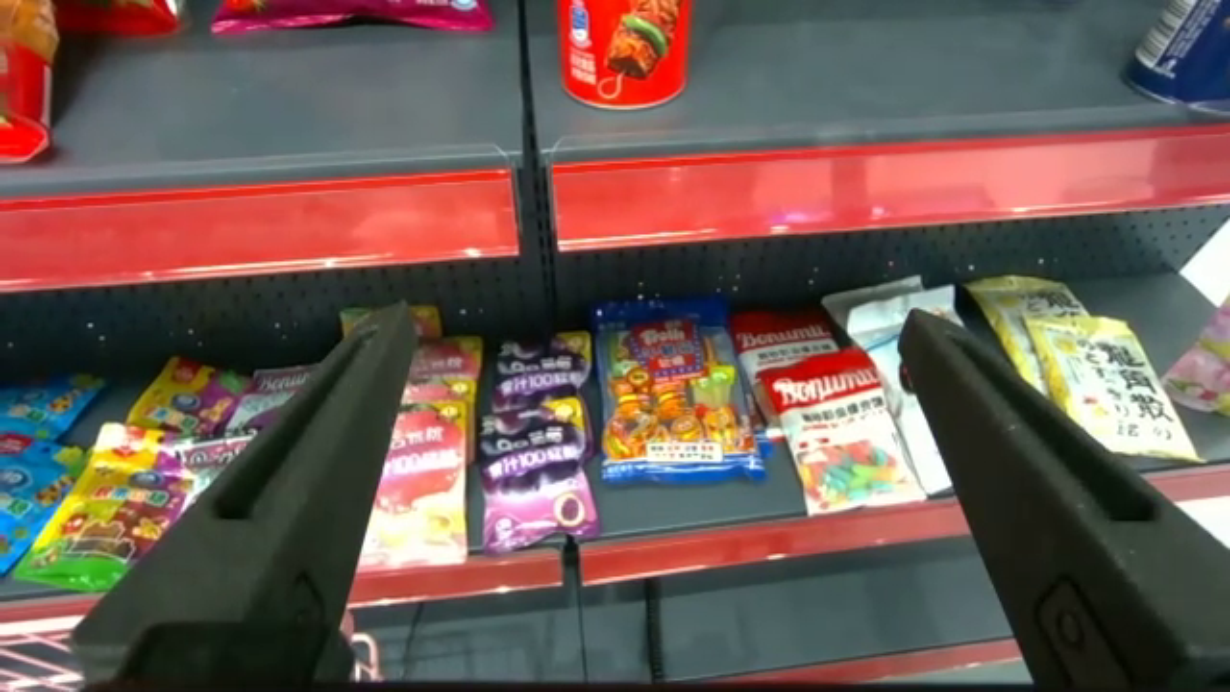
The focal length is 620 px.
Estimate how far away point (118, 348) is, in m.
0.708
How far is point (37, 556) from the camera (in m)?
0.579
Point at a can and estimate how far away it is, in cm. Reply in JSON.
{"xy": [621, 35], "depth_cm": 28.5}
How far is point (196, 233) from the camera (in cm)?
27.1
